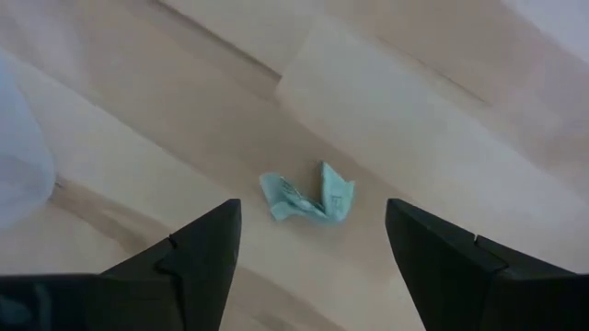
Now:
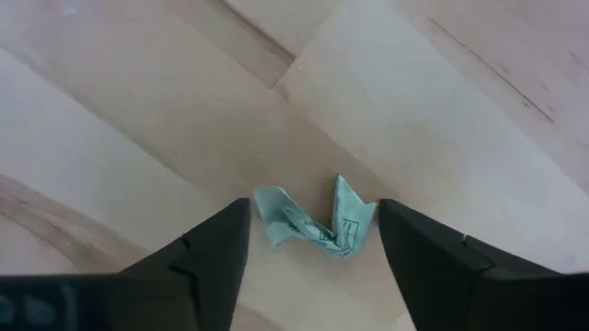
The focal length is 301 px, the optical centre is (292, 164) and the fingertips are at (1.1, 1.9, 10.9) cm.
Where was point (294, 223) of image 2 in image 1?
[292, 200]
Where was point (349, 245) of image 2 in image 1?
[334, 213]
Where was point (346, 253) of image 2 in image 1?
[332, 219]
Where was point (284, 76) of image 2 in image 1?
[275, 90]
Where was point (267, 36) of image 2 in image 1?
[258, 62]
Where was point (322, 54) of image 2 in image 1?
[300, 72]
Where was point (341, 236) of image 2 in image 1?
[329, 208]
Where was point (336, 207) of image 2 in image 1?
[323, 185]
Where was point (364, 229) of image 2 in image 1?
[347, 202]
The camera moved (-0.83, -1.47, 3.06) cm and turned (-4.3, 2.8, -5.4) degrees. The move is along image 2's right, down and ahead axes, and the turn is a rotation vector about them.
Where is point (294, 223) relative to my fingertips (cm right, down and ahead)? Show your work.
Same point in image 1: (292, 200)
Lens distortion: small
Without the rotation = (292, 200) rotated by (4.3, -2.8, 5.4) degrees = (275, 176)
Parallax in y = 176 - 223 = -47 px
Pixels from centre = 176 - 164 = 12 px
Depth = (focal length × move down - pixels from centre × move ahead) / parallax = (301 × (-1.47) - 12 × 3.06) / (-47) = (-442.47 - 36.72) / (-47) = -479.19 / (-47) = 10.2 cm
Right of the camera = (x - centre x) × depth / focal length = (294 - 292) × 10.2 / 301 = 0.1 cm
Down from the camera = (y - centre y) × depth / focal length = (223 - 164) × 10.2 / 301 = 2.0 cm
From the fingertips = (right, down, depth) - fingertips = (0.1, 2.0, 10.2) - (1.1, 1.9, 10.9) = (-1.0, 0.1, -0.7) cm
If I closed now, would that point be between the fingertips? yes
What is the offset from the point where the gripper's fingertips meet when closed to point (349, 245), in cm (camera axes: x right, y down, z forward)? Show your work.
Same point in image 1: (334, 213)
Lens distortion: small
Without the rotation = (334, 213) rotated by (4.3, -2.8, 5.4) degrees = (315, 193)
Parallax in y = 193 - 245 = -52 px
Pixels from centre = 193 - 164 = 29 px
Depth = (focal length × move down - pixels from centre × move ahead) / parallax = (301 × (-1.47) - 29 × 3.06) / (-52) = (-442.47 - 88.74) / (-52) = -531.21 / (-52) = 10.2 cm
Right of the camera = (x - centre x) × depth / focal length = (349 - 292) × 10.2 / 301 = 1.9 cm
Down from the camera = (y - centre y) × depth / focal length = (245 - 164) × 10.2 / 301 = 2.7 cm
From the fingertips = (right, down, depth) - fingertips = (1.9, 2.7, 10.2) - (1.1, 1.9, 10.9) = (0.8, 0.8, -0.7) cm
If I closed now, would that point be between the fingertips? yes
